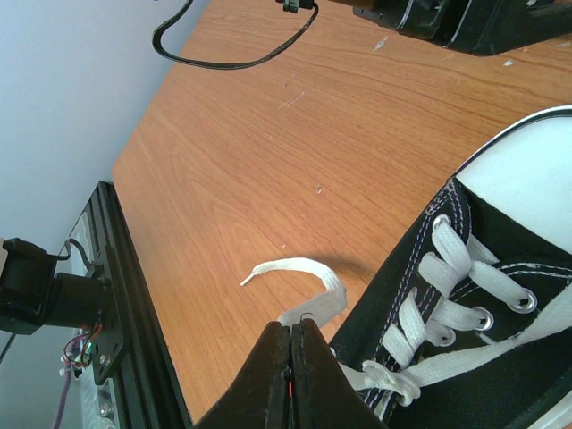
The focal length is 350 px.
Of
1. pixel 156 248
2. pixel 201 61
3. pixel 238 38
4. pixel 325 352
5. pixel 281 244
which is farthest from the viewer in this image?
pixel 201 61

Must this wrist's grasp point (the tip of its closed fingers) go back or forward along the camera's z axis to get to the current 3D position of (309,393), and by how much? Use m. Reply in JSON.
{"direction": "back", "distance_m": 0.038}

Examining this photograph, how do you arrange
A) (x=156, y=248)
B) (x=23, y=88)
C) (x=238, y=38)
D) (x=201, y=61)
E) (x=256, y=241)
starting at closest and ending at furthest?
(x=256, y=241), (x=156, y=248), (x=238, y=38), (x=201, y=61), (x=23, y=88)

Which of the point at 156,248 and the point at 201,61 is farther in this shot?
the point at 201,61

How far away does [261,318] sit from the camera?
25.9cm

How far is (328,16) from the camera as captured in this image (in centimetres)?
32.5

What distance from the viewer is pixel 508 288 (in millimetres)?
126

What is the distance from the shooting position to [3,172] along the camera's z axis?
58.7cm

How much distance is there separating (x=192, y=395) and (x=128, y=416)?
109mm

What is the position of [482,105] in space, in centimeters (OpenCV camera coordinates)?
(11.0, -6.1, 19.5)

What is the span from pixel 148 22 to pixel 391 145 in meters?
0.535

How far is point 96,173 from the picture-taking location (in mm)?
656

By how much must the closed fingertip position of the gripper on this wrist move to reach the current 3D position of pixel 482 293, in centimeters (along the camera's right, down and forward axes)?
(7.4, -0.3, 3.9)

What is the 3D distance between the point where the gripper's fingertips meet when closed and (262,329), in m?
0.169

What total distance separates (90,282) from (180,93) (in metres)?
0.293

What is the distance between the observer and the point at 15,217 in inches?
24.89

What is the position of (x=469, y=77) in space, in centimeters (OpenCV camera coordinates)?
(10.9, -8.1, 20.6)

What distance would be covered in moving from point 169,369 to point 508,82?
1.147 feet

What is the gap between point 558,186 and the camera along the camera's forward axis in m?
0.125

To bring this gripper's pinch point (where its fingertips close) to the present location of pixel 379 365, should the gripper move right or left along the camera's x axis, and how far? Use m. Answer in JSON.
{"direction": "right", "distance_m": 0.033}

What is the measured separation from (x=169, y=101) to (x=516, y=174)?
51.5 cm

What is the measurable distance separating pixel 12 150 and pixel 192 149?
0.375 m

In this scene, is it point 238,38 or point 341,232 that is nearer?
point 341,232

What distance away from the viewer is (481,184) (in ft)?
0.468

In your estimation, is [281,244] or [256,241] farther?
[256,241]

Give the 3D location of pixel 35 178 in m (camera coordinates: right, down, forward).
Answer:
(-0.445, -0.063, 0.614)

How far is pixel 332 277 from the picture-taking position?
213mm
